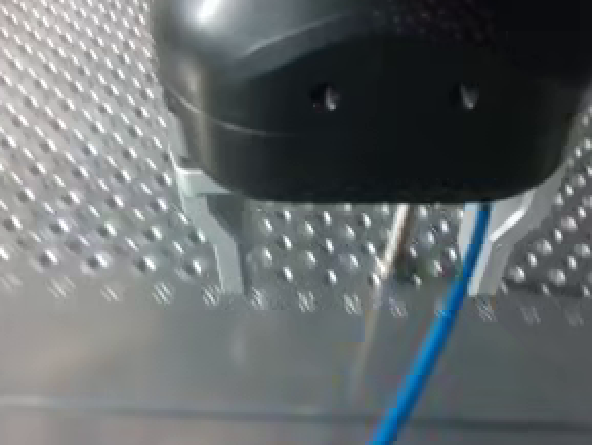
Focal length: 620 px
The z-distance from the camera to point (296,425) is 21.9 centimeters.
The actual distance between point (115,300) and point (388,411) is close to 11.7 centimeters.
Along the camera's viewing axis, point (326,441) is 21.6 centimeters out.
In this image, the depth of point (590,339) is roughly 26.5 centimeters.
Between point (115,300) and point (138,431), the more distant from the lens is point (115,300).
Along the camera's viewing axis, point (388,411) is 22.8 centimeters out.
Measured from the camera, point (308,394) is 23.0 centimeters away.
